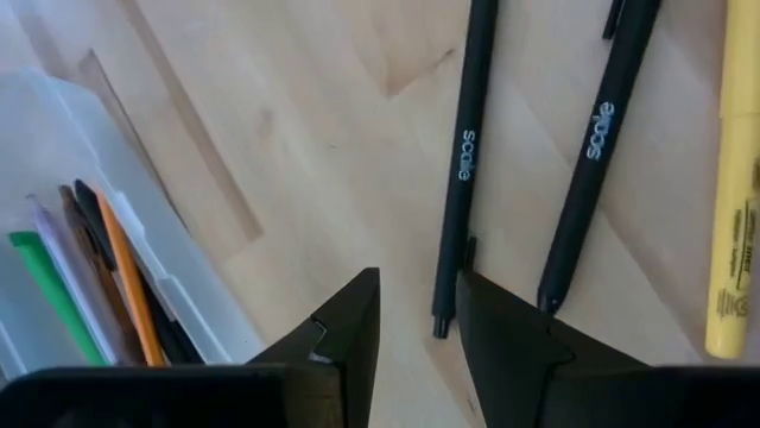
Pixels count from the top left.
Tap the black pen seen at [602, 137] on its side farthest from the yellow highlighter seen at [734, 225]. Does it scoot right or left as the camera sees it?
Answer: Right
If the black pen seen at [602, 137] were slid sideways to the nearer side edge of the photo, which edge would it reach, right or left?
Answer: Right
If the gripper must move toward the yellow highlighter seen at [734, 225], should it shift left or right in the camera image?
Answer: Right
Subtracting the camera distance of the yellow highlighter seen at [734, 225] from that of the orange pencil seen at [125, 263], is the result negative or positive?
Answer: Positive
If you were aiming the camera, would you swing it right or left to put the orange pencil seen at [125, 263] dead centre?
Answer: Left
